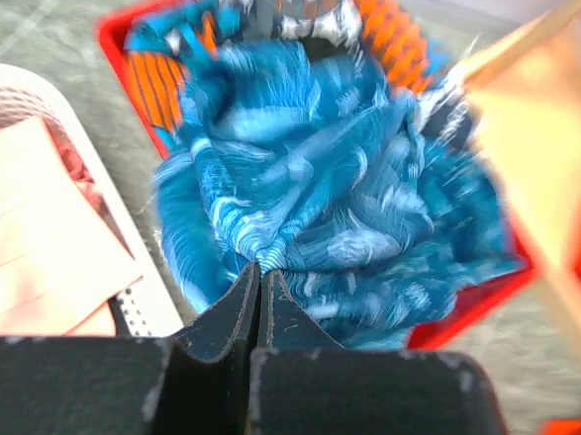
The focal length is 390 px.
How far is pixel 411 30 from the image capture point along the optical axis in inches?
16.60

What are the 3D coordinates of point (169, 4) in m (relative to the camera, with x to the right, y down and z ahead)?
(-0.116, -0.205, 0.372)

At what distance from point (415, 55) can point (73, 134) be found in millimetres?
350

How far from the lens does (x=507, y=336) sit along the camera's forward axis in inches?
18.73

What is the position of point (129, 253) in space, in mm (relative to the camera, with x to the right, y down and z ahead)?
(-156, 35, 369)

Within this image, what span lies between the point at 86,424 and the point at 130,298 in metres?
0.397

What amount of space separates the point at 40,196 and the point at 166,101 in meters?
0.145

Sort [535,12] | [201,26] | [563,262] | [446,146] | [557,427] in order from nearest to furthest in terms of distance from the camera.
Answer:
[201,26] < [446,146] < [557,427] < [563,262] < [535,12]

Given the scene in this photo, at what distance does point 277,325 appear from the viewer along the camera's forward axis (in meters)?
0.086

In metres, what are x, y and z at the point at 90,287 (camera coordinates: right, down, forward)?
(-0.186, 0.065, 0.351)

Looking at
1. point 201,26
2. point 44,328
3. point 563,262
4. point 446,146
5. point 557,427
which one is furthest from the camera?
point 563,262

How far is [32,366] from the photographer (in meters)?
0.032

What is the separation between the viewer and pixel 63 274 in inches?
13.59

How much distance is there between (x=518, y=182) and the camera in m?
0.513

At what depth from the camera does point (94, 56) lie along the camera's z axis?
43.7 cm

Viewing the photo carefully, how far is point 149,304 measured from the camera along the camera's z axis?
39.3 centimetres

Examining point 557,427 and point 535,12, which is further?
point 535,12

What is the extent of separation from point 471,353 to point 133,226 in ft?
1.336

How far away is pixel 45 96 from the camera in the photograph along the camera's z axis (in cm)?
34.0

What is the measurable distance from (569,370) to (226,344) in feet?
1.877

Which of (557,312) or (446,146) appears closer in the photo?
(446,146)

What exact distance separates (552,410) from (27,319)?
22.97 inches

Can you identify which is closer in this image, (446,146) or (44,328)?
(44,328)
